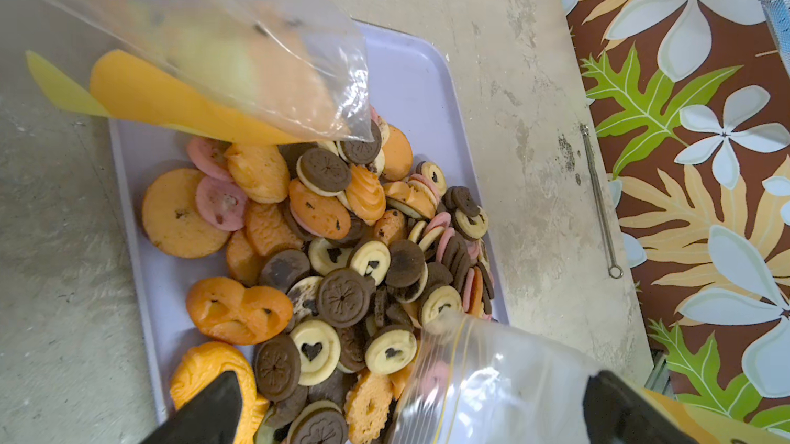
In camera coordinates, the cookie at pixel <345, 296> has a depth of 19.7 cm.
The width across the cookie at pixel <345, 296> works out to 2.9 cm.
